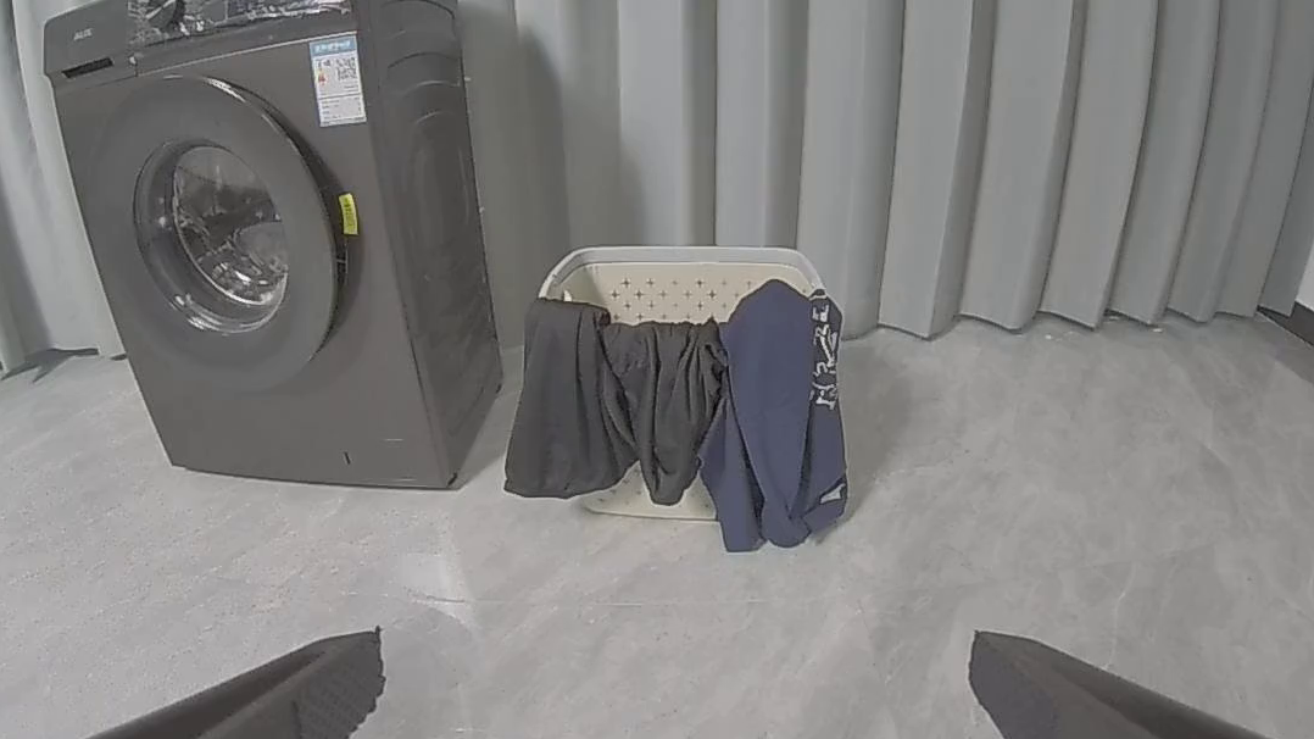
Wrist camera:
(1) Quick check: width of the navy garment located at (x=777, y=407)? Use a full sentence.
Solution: Width-wise, the navy garment located at (x=777, y=407) comes in at 15.9 cm.
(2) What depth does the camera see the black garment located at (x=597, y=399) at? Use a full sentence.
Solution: The black garment located at (x=597, y=399) is at a depth of 79.7 cm.
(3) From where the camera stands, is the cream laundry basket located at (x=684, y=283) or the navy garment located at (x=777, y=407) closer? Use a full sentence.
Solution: Of the cream laundry basket located at (x=684, y=283) and the navy garment located at (x=777, y=407), the one in front from the camera's view is the navy garment.
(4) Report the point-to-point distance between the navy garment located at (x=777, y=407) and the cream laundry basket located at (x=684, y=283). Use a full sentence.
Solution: The distance of the navy garment located at (x=777, y=407) from the cream laundry basket located at (x=684, y=283) is about 32.4 cm.
